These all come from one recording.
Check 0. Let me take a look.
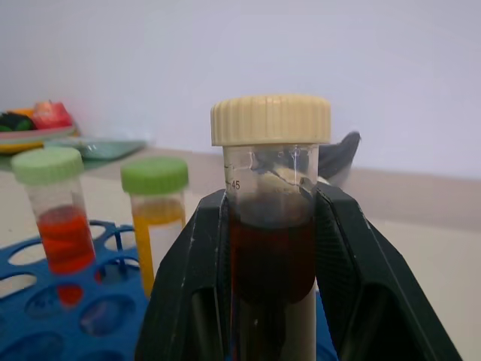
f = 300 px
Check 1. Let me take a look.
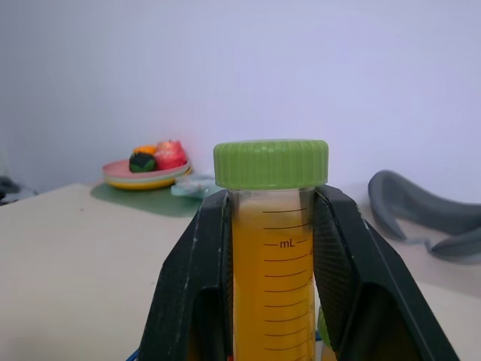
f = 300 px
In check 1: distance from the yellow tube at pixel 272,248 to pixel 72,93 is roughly 39.0 inches
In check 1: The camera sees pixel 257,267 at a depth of 3.5 inches.
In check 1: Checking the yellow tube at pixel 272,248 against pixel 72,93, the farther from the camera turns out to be pixel 72,93.
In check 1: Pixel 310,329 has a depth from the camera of 3.8 inches.
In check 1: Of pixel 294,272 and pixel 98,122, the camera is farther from pixel 98,122.
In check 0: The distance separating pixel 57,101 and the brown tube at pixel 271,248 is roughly 31.9 inches.
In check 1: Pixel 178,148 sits 28.5 inches from the camera.
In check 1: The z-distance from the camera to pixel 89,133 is 35.6 inches.
